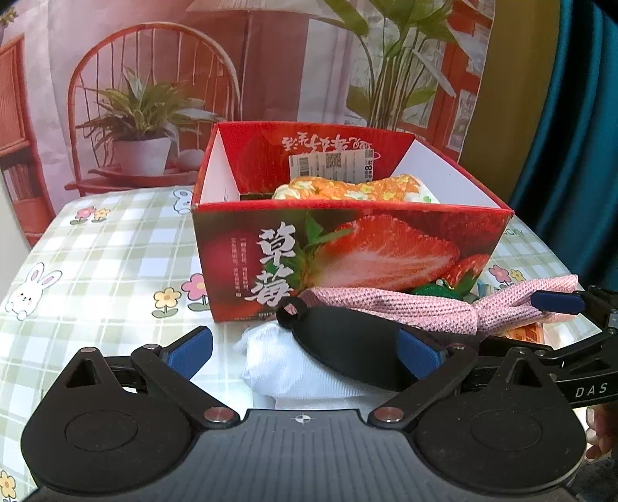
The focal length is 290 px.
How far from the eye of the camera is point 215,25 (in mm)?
368

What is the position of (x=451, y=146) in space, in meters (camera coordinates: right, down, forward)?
(0.344, -0.263, 0.564)

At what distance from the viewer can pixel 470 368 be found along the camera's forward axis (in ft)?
0.255

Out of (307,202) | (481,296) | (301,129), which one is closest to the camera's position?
(307,202)

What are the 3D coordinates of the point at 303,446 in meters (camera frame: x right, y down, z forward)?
(0.000, 0.038, 0.050)

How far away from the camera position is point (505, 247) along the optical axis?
41.4 cm

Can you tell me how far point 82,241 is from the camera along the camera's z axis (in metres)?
0.328

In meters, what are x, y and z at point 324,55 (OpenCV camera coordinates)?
(0.041, -0.378, 0.431)

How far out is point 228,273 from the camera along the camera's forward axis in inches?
8.81

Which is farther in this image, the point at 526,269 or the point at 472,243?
the point at 526,269

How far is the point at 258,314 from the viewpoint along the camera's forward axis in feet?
0.863

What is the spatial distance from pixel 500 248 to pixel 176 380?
0.508m

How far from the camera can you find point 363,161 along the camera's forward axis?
1.356 feet

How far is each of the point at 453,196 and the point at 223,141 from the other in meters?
0.310

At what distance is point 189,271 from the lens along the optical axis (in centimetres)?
31.1

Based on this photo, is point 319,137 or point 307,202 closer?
point 307,202

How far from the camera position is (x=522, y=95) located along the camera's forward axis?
48.2 centimetres

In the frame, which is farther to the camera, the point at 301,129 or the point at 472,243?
the point at 301,129

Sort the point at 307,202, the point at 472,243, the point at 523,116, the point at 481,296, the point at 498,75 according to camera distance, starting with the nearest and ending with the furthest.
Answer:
the point at 307,202
the point at 472,243
the point at 481,296
the point at 498,75
the point at 523,116

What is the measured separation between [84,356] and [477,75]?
0.730 meters

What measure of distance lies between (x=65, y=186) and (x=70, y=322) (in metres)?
0.520

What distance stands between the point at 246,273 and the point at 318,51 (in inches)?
17.58

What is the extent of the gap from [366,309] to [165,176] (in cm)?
52.5
